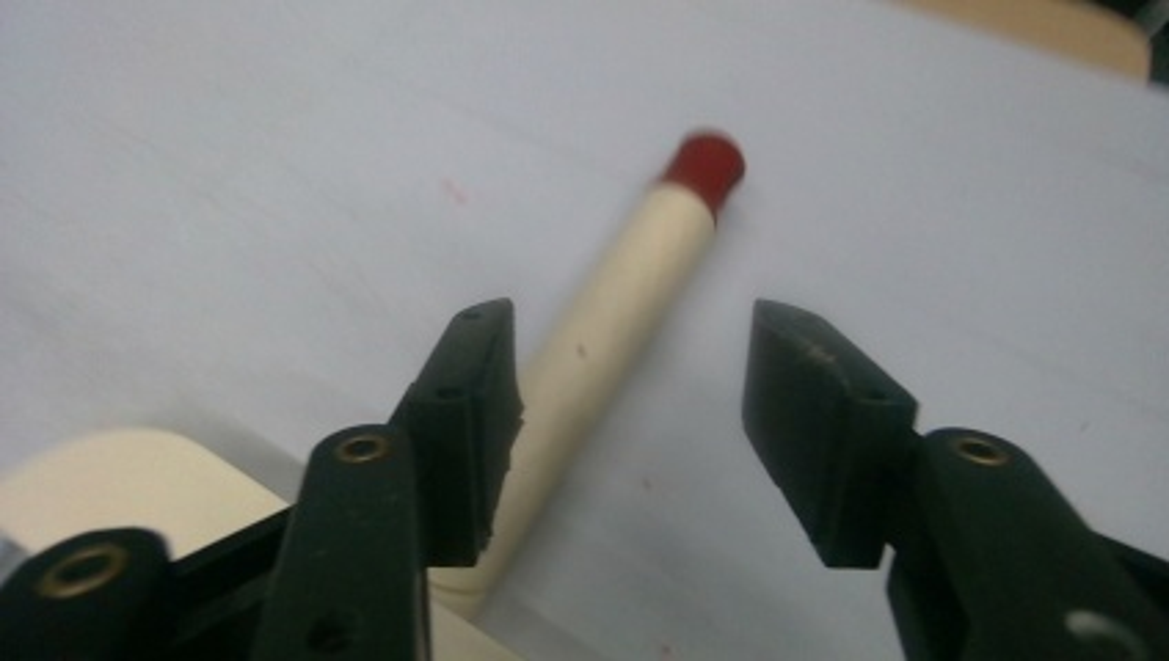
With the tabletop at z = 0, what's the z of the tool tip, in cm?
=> around 4.8 centimeters
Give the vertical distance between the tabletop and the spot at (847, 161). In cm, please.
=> around 0.0 centimeters
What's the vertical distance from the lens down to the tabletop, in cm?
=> around 14.8 centimeters
